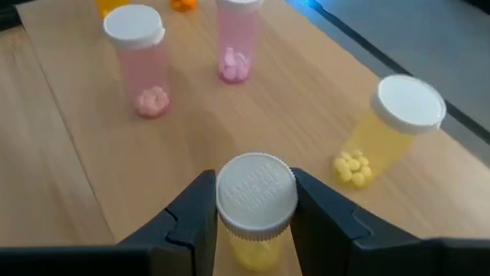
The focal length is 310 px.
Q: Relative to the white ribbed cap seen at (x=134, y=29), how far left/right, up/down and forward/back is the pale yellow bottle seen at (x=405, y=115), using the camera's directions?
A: 10.9 centimeters to the right, 4.0 centimeters down, 2.3 centimeters back
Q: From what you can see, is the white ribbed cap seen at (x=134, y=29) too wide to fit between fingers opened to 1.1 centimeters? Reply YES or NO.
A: YES
